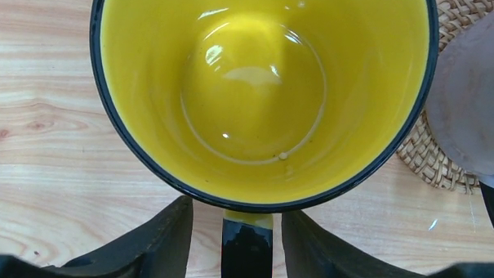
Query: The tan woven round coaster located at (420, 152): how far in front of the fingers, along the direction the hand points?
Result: 35 mm.
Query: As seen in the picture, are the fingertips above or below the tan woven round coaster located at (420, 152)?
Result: Below.
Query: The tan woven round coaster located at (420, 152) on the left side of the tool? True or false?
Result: False.
